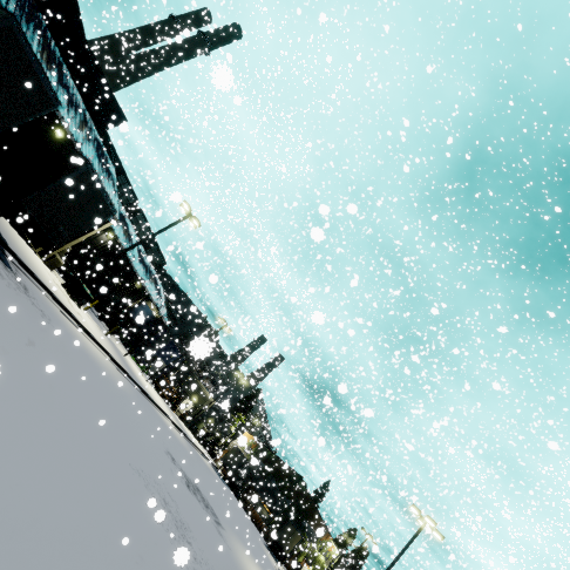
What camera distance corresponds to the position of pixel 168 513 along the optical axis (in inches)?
504

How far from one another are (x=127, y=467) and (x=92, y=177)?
10.6 meters

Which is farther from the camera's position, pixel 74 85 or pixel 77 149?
pixel 74 85

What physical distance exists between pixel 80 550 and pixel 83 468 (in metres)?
2.67

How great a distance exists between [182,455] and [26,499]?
24.5 m

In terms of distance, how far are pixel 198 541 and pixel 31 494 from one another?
35.5 feet

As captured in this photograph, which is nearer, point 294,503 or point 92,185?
point 92,185

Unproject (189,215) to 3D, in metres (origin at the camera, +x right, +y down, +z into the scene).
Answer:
(-7.06, -5.18, 27.72)

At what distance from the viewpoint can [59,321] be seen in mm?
17090

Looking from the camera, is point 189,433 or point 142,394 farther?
point 189,433

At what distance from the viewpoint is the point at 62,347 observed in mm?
14311

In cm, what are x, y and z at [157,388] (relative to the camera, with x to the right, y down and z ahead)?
(-1535, 1250, 4553)

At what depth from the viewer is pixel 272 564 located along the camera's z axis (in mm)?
39236

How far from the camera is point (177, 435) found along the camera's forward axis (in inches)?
1371

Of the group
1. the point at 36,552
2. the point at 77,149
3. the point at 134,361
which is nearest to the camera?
the point at 36,552

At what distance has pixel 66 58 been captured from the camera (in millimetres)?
24602

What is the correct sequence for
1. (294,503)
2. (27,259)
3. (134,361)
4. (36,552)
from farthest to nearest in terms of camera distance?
1. (294,503)
2. (134,361)
3. (27,259)
4. (36,552)

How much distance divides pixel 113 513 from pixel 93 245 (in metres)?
39.2

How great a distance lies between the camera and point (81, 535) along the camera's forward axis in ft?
20.9

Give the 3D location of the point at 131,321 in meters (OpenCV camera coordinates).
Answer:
(-20.92, 5.01, 51.49)

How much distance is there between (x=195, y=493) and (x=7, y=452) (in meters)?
18.2

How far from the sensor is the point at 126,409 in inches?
720

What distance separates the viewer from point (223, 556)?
1694cm
